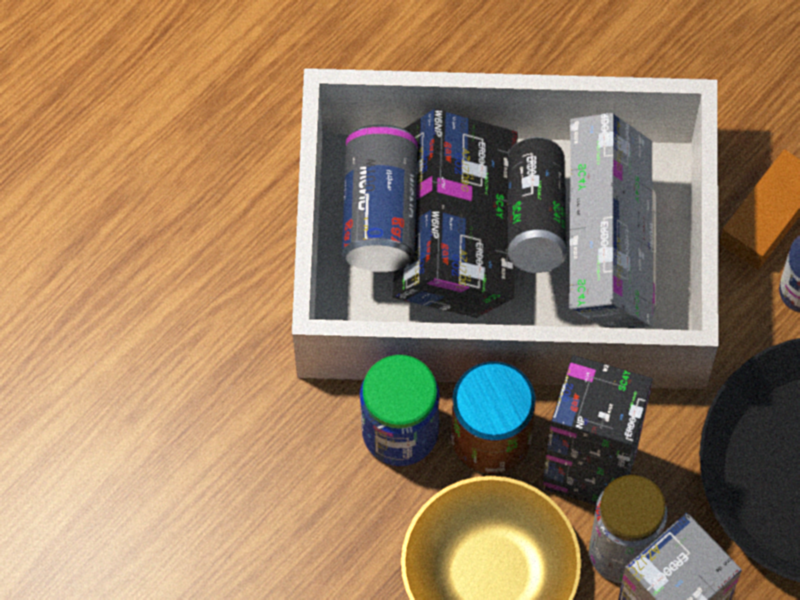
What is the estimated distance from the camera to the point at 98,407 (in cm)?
291.6

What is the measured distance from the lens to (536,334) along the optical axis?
9.226 ft

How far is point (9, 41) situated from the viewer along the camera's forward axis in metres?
3.047

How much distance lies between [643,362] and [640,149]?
7.66 inches

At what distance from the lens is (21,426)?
114.58 inches

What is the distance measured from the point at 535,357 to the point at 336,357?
0.595 feet

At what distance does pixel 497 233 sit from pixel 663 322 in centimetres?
18.1

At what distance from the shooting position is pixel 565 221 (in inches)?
112.11

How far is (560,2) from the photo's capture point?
3059 millimetres

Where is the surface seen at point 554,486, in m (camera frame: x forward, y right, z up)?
(2.867, 0.141, -0.170)

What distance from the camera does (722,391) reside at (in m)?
2.872

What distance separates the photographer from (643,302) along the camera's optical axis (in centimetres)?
284.0

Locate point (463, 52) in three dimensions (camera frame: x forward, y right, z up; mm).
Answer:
(3041, 61, 239)

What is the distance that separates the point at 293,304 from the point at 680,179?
0.387m

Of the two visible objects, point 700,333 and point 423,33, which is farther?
point 423,33
